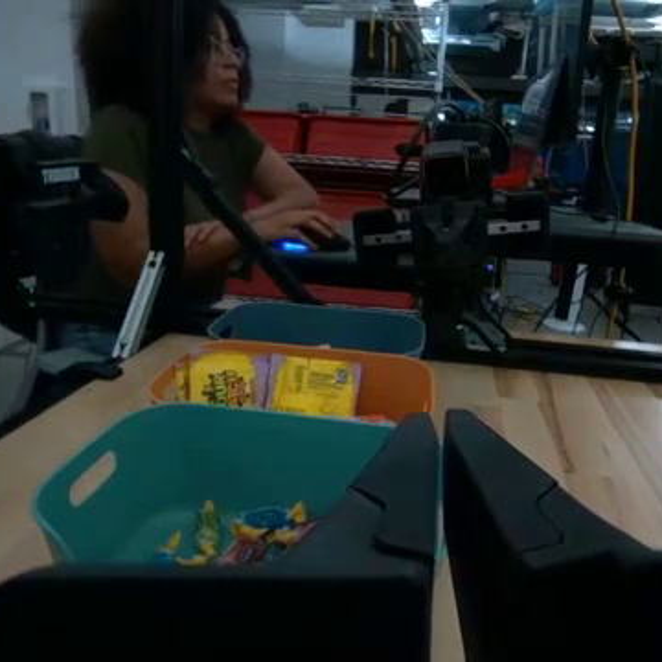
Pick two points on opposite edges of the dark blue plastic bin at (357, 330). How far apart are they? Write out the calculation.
True size ≈ 21.1 cm
Edges: (220, 318), (424, 336)
Size in the image = sqrt((424 - 220)^2 + (336 - 318)^2) = 205 px
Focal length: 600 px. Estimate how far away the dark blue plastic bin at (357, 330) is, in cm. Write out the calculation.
Distance = focal length * true size / size in the image = 600 * 21.1 / 205 = 61.8 cm
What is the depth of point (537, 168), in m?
1.090
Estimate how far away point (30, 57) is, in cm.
330.4
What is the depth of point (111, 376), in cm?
63.4
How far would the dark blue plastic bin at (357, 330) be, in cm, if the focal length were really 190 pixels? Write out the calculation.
Distance = focal length * true size / size in the image = 190 * 21.1 / 205 = 19.6 cm
